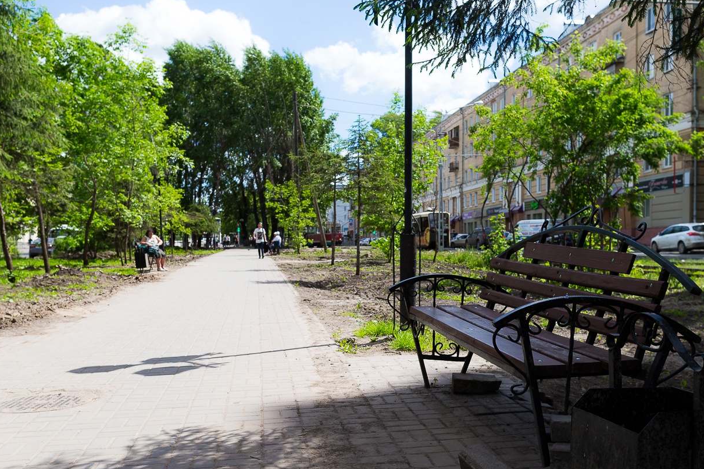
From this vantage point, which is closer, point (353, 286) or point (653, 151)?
point (653, 151)

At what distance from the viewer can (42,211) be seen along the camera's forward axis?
22709mm

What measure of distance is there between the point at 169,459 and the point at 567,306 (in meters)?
2.47

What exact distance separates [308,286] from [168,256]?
2233 centimetres

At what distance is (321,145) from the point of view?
186 ft

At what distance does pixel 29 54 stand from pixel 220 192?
50.4 m

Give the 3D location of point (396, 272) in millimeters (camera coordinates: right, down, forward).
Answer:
(1391, 1180, 21699)

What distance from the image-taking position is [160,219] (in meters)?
34.1

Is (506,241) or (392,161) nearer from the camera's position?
(506,241)

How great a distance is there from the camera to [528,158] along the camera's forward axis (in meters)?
16.6

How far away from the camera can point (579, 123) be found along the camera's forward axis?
14.1 m

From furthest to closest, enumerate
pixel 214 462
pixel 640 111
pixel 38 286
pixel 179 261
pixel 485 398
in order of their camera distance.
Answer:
pixel 179 261 > pixel 38 286 > pixel 640 111 > pixel 485 398 > pixel 214 462

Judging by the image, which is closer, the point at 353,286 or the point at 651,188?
the point at 353,286

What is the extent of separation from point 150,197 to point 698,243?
23.5m

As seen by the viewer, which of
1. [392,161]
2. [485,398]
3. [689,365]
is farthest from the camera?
[392,161]

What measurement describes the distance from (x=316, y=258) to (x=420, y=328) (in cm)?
2734

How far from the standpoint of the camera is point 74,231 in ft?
99.1

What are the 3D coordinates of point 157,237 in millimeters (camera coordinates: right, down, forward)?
(-7200, 156, 26408)

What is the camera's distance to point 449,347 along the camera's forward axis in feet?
23.8

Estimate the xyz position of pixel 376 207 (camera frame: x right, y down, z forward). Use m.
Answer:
(0.67, -0.72, 19.12)

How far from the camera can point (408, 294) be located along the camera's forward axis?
320 inches

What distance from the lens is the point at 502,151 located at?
1699cm

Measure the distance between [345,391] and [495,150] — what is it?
12.5 meters
